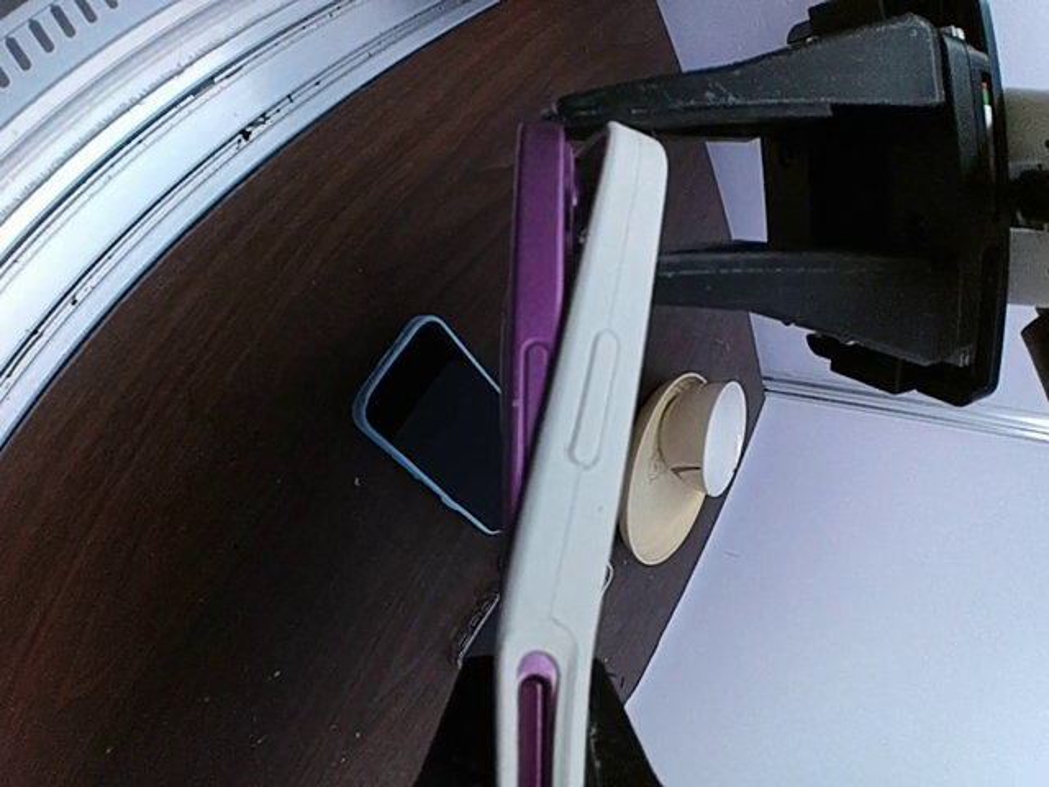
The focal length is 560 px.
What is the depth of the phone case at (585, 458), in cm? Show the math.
Actual size ≈ 1.1 cm
Endpoints: (532, 451), (623, 464)
Size in pixels = √((623 − 532)² + (464 − 451)²) = 92 px
Distance from the camera = focal length × actual size / size in pixels = 560 × 1.1 / 92 = 6.7 cm
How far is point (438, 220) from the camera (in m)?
0.306
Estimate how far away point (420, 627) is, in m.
0.340
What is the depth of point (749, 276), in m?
0.093
